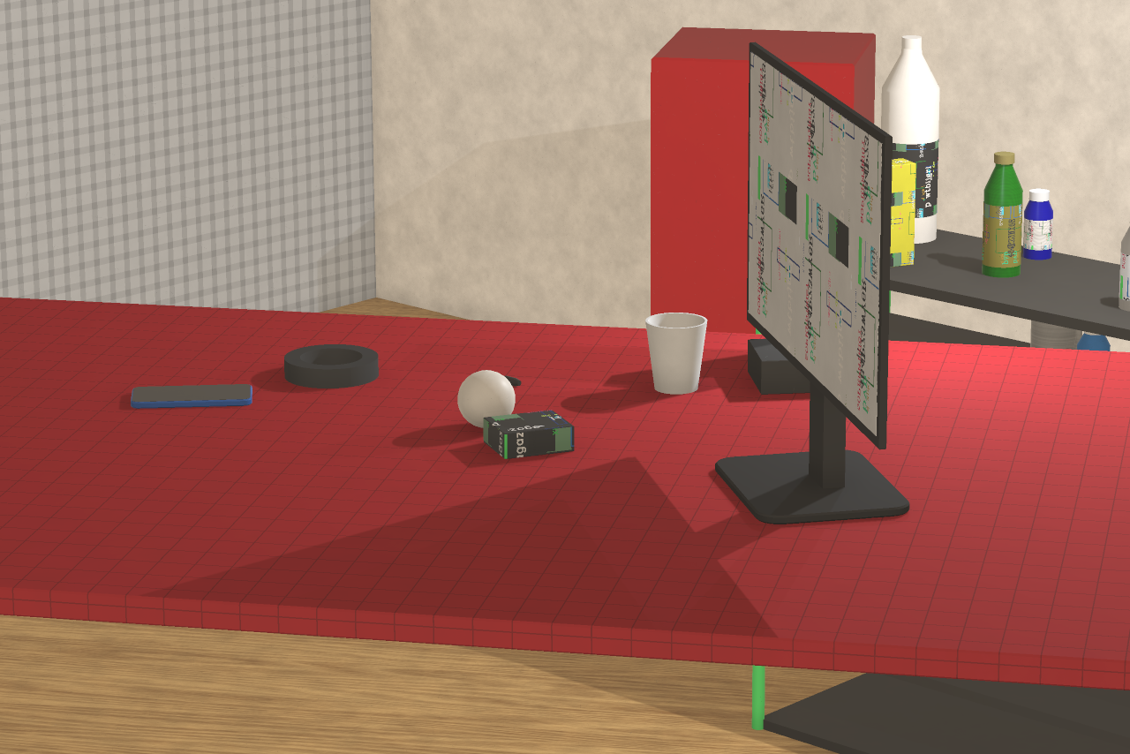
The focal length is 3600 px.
the phone at (192, 395) distance from the cup at (676, 350)	0.6 m
the surface at (783, 471) camera depth	4.0 m
depth to the box at (529, 434)	4.0 m
the phone at (192, 395) z-depth	4.3 m
depth order the surface at (17, 390) vs the surface at (852, 269) - farther	the surface at (17, 390)
the surface at (17, 390) → the box at (529, 434) length	0.7 m
the surface at (474, 26) depth (from camera)	7.8 m
the cup at (676, 350) depth (from camera)	4.3 m
